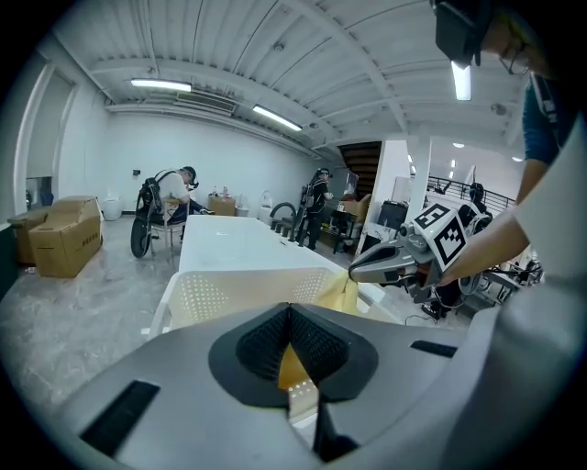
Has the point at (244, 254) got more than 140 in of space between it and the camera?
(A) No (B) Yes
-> A
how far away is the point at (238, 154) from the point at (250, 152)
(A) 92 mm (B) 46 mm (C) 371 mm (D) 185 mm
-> C
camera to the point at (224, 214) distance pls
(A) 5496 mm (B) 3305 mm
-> B
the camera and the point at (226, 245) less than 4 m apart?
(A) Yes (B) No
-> A
